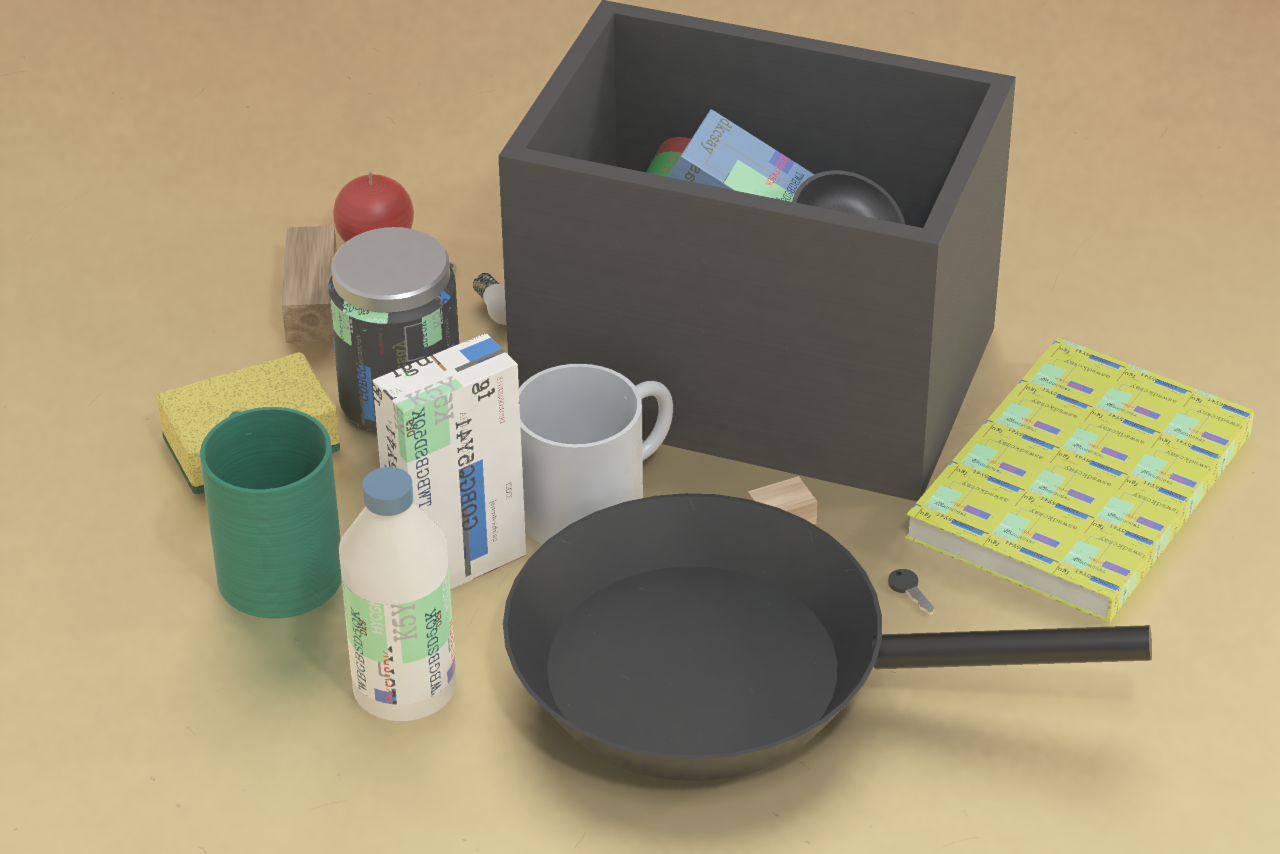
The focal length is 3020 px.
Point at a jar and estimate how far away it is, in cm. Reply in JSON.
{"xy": [388, 310], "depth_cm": 204.2}
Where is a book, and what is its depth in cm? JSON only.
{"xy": [1080, 478], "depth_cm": 204.4}
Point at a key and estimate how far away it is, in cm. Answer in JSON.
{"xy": [909, 588], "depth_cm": 199.0}
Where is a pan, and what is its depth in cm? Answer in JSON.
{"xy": [726, 634], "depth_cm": 195.9}
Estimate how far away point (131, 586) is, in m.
2.00
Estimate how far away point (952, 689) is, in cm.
192.5
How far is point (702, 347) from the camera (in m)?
2.04
